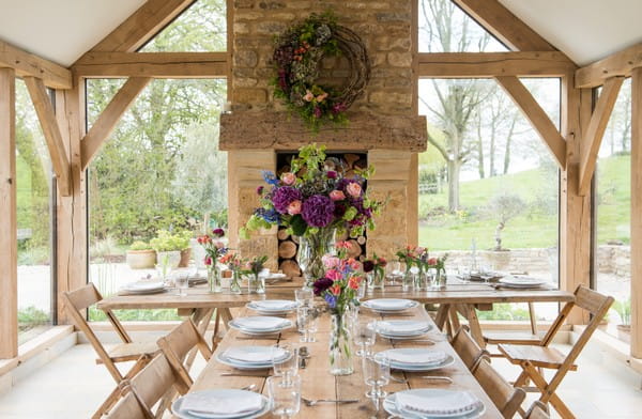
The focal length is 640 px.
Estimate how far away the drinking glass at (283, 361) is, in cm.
188.2
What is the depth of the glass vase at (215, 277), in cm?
379.9
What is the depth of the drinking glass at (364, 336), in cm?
213.5
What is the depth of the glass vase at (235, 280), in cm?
373.0
